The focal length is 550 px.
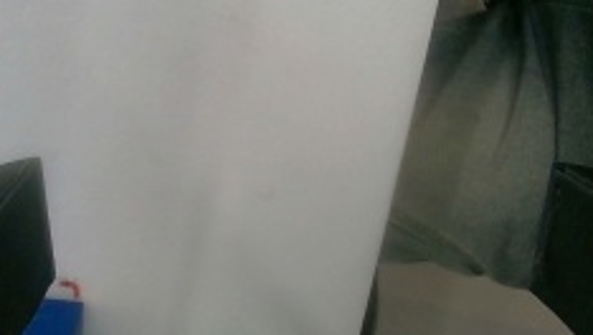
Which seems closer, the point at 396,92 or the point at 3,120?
the point at 3,120

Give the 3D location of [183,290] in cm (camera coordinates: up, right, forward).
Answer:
(-5.9, -5.5, 26.4)

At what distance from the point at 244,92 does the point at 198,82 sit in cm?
2.1

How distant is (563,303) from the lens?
3.71 inches

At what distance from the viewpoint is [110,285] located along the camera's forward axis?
25.5 centimetres

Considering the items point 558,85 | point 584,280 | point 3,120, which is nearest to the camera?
point 584,280

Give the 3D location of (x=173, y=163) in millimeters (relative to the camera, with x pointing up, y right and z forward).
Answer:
(2, -56, 245)

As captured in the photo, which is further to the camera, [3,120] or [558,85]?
[558,85]

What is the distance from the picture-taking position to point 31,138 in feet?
0.751

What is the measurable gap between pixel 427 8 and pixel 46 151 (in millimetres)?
180

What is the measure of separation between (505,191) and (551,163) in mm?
36

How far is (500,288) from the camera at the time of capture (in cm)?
112.0

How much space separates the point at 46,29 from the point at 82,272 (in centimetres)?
11.2

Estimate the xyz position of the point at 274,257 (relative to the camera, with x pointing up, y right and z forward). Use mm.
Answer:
(-43, -11, 268)

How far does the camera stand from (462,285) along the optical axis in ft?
3.611

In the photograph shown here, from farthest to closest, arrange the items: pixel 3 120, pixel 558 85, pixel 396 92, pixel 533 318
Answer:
pixel 533 318 > pixel 558 85 > pixel 396 92 > pixel 3 120

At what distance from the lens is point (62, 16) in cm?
21.8

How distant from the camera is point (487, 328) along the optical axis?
1.143 meters

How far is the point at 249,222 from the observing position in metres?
0.260

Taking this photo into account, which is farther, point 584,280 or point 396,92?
point 396,92

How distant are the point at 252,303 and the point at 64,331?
0.290 ft

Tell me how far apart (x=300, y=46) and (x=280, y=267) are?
106 millimetres

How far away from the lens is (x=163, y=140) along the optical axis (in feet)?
0.791
